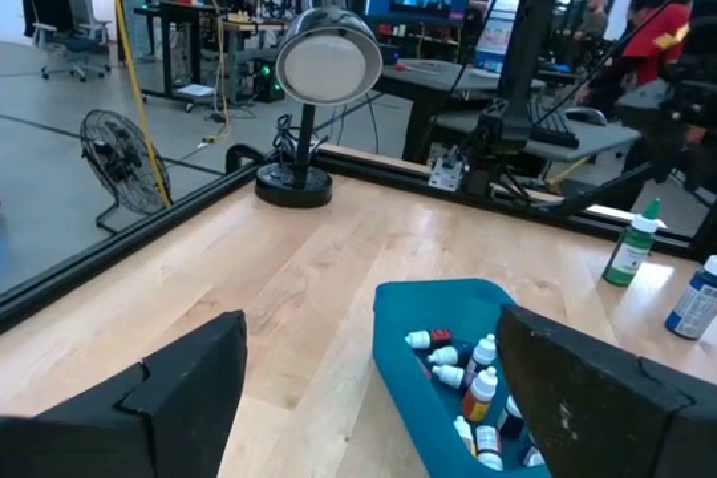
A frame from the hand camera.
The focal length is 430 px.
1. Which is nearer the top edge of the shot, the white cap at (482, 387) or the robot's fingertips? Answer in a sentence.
The robot's fingertips are closer to the top edge than the white cap at (482, 387).
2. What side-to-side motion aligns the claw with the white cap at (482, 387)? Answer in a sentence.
To be in line with the white cap at (482, 387), the fingertips should slide 4.3 inches right.
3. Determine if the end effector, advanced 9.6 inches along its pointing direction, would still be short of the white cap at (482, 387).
No
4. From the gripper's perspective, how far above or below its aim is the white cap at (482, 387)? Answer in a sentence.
To bring the jaws onto the white cap at (482, 387) vertically in the wrist view, the gripper should travel 6.4 inches down.
